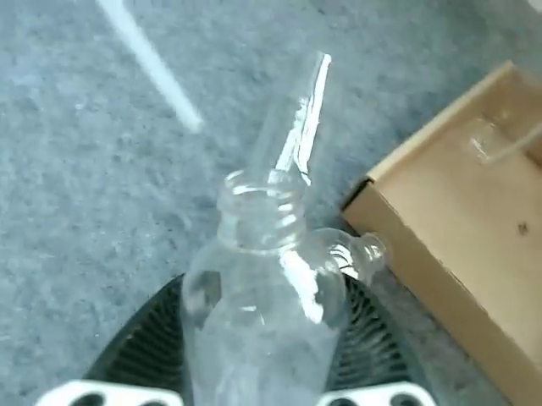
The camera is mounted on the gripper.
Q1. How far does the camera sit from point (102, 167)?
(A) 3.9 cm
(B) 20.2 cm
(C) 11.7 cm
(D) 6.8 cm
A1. B

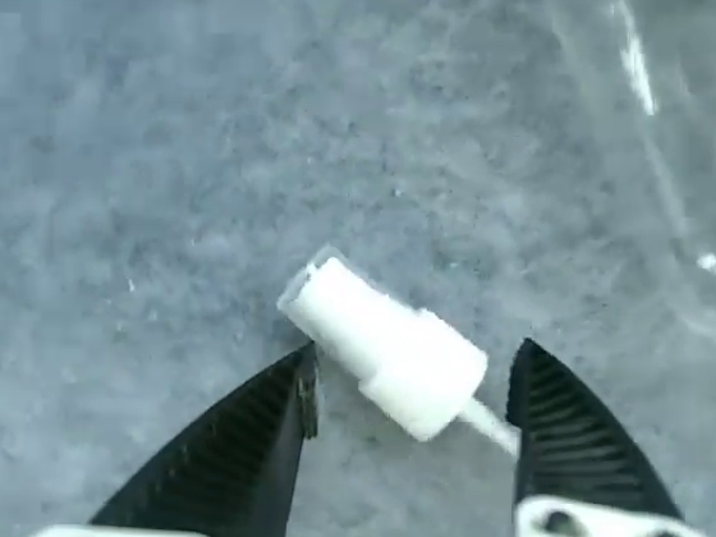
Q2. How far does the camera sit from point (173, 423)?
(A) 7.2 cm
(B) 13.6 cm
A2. B

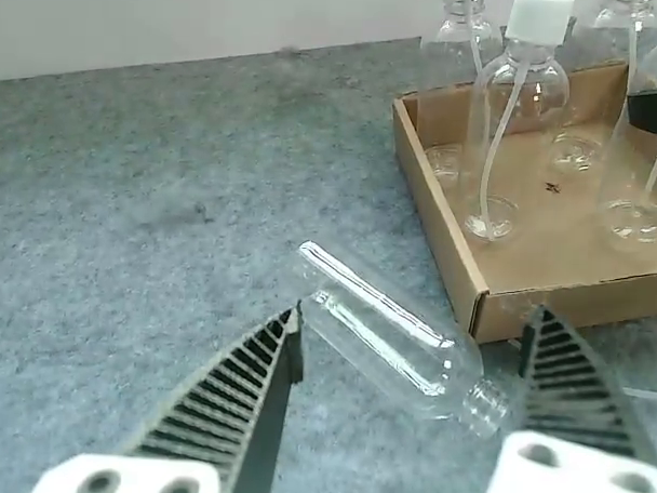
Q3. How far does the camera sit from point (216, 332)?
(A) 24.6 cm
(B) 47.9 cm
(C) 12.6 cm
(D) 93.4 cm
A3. A

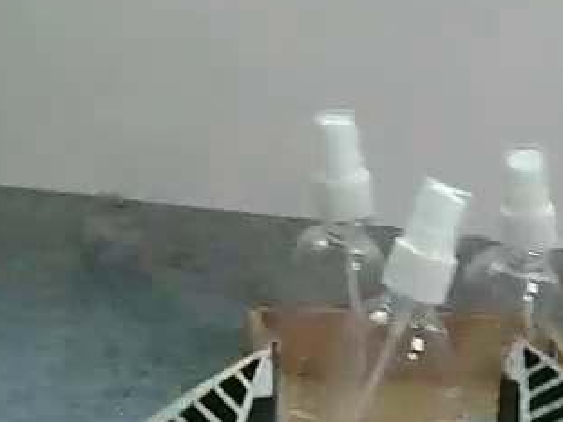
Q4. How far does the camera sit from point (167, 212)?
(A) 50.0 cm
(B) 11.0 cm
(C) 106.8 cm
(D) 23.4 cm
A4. A

